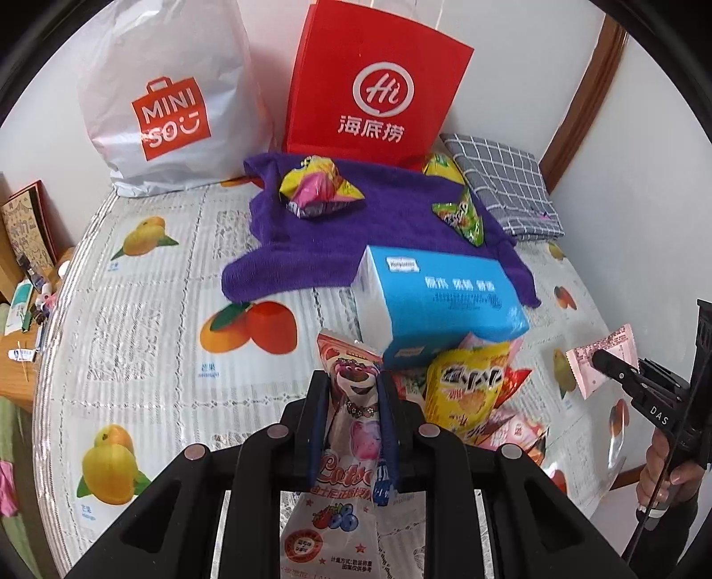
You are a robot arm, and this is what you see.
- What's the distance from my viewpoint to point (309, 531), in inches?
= 2.7
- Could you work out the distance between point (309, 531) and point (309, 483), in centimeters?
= 2.7
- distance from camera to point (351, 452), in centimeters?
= 9.2
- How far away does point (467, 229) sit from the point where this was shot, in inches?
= 14.0
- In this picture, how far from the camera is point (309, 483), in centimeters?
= 6.4
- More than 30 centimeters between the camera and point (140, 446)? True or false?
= False
